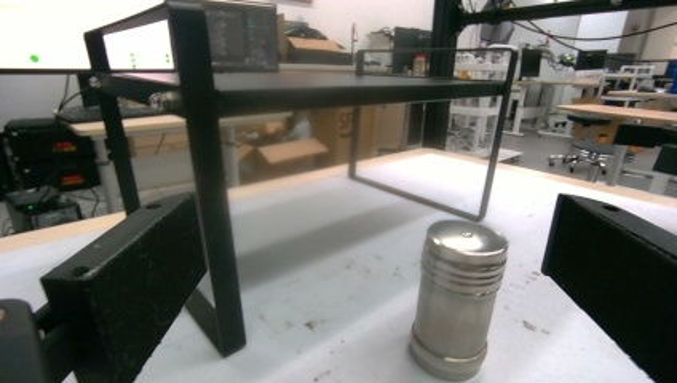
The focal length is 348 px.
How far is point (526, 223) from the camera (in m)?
0.385
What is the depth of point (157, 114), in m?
1.276
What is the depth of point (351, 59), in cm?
306.6
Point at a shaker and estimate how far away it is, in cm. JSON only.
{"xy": [459, 296], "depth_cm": 16.8}
